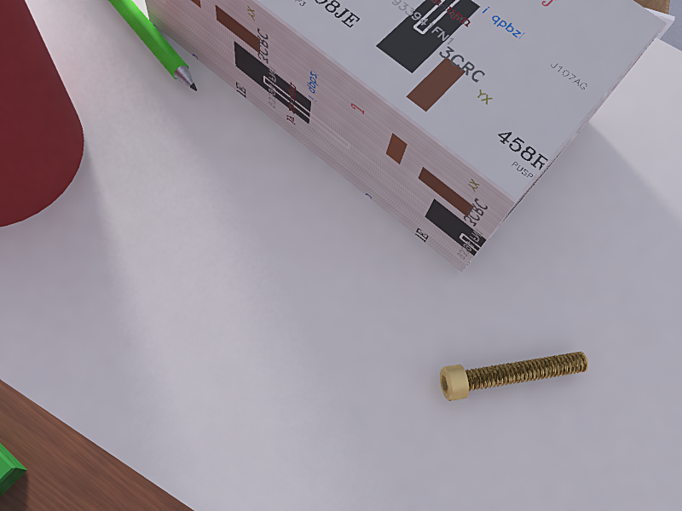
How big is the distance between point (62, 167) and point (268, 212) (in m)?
0.079

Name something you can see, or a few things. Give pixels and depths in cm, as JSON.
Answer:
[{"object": "bolt", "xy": [508, 373], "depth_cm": 24.7}]

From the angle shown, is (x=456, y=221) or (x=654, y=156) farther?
(x=654, y=156)

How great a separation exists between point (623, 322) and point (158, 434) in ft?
0.595

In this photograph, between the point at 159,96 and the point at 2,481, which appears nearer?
the point at 159,96

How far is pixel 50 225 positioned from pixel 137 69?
0.255ft

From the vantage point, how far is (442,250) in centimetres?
26.7

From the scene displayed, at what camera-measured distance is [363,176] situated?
10.51 inches

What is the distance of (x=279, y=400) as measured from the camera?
244 mm

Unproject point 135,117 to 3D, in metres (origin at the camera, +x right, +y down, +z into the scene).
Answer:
(-0.085, -0.057, 0.280)

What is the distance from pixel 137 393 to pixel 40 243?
7.0cm

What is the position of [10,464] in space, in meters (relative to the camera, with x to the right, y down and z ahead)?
(-0.264, 0.167, 0.544)

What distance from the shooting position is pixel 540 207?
0.932 ft

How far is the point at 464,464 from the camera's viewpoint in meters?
0.243

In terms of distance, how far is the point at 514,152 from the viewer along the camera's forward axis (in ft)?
0.711

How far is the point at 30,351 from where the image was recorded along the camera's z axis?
0.242 m

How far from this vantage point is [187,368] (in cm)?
24.5

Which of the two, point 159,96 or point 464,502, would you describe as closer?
point 464,502
